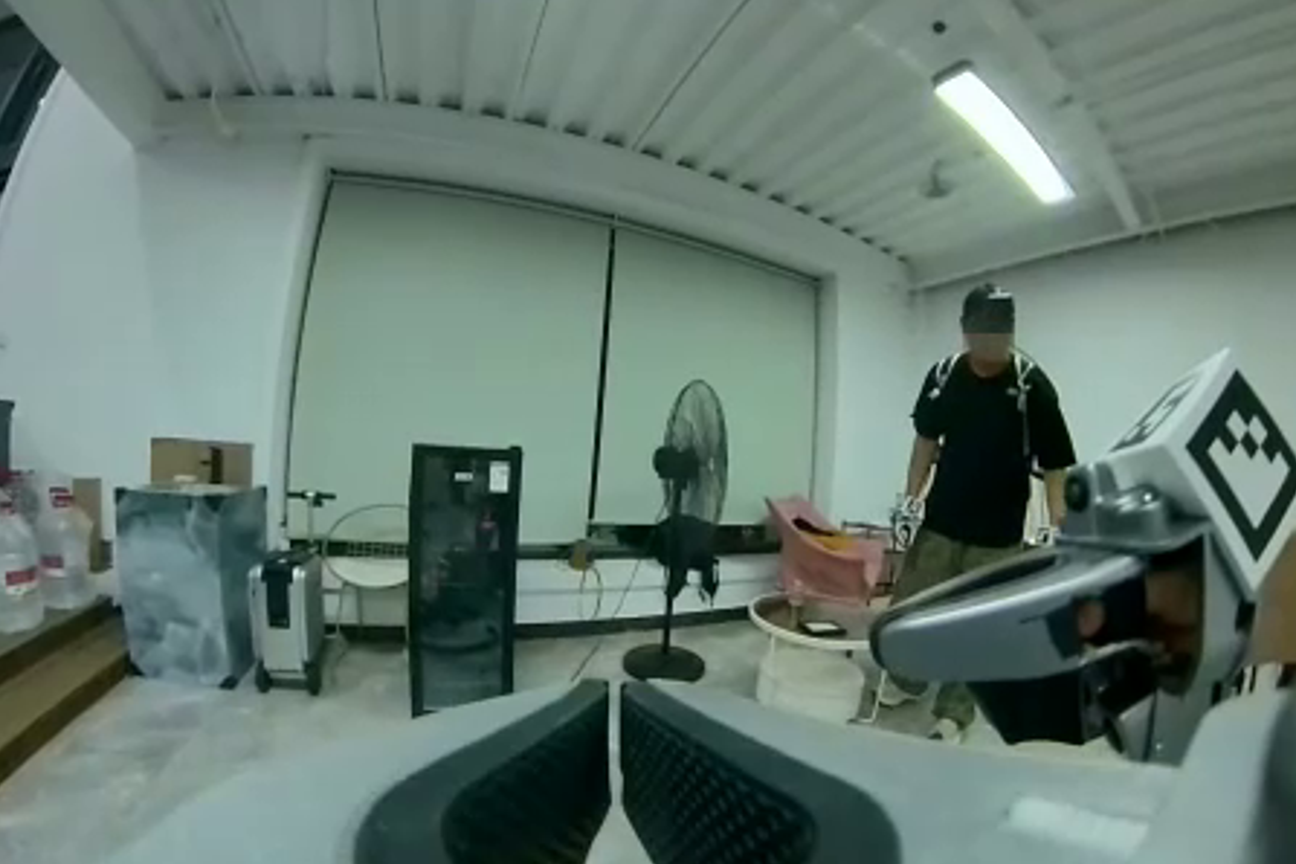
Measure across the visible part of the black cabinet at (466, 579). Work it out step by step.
True span ≈ 38.5 cm
Opposite edges: (410, 578), (517, 581)
Span in the image = sqrt((517 - 410)^2 + (581 - 578)^2) = 107 px
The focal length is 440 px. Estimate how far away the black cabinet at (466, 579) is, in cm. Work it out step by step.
Depth = focal length * true span / span in the image = 440 * 38.5 / 107 = 158.3 cm
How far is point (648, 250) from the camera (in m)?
2.777
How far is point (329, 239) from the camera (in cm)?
207.0
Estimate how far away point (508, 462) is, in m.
1.533
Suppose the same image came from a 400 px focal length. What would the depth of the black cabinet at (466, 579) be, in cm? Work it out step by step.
Depth = focal length * true span / span in the image = 400 * 38.5 / 107 = 143.9 cm
